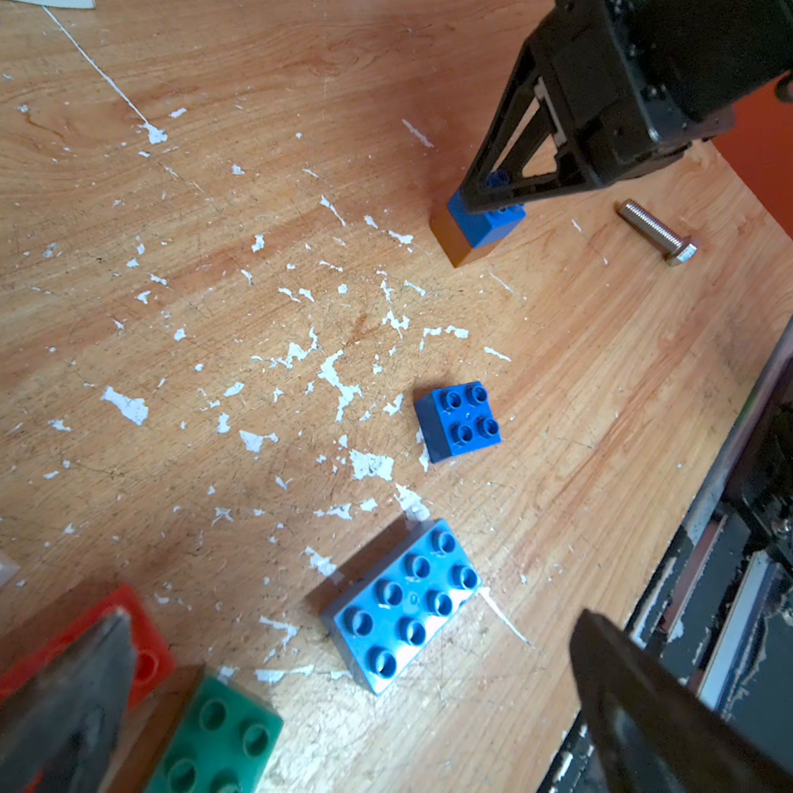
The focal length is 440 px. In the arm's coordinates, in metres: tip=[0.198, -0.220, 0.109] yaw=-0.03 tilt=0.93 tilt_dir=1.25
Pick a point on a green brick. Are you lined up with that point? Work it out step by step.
Green brick: pixel (222, 745)
Where the gripper would land if lowered straight down: (261, 613)
Offset right in the picture ≈ -0.014 m
Offset up in the picture ≈ -0.035 m
Picture right, in the arm's axes = (cos(yaw), sin(yaw)) = (cos(-0.03), sin(-0.03)) = (1.000, -0.030)
Picture up, in the arm's axes = (-sin(yaw), cos(yaw)) = (0.030, 1.000)
Move = offset right × picture right + offset up × picture up = -0.014 × (1.000, -0.030) + (-0.035) × (0.030, 1.000) = (-0.015, -0.035) m
Target = tip + move = (0.198, -0.220) + (-0.015, -0.035) = (0.183, -0.255) m
Length of the move = √((-0.015)² + (-0.035)²) = 0.038 m
Lined up (within 0.02 m)? 0.038 ≥ 0.02, so no
